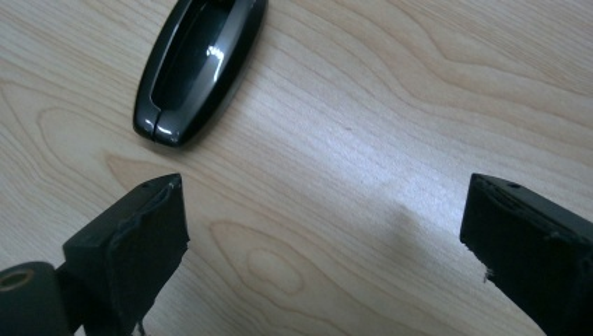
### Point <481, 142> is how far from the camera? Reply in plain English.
The depth is 0.130 m.

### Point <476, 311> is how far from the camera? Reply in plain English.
The depth is 0.116 m.

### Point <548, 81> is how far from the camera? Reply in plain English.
The depth is 0.134 m.

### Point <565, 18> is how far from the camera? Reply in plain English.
The depth is 0.140 m.

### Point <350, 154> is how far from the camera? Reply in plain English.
The depth is 0.131 m.

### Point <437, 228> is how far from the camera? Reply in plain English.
The depth is 0.123 m.

